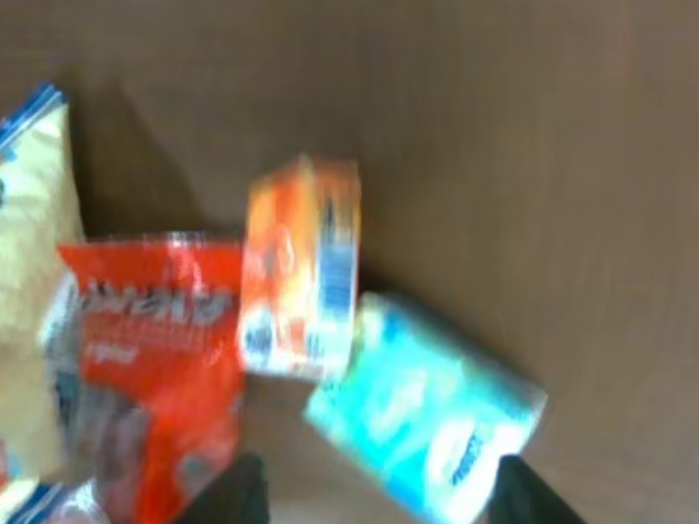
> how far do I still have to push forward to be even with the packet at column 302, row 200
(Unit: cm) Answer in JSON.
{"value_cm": 14}
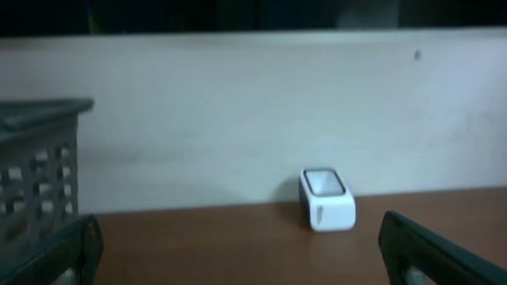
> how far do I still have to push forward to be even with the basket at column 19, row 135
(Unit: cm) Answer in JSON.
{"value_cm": 13}
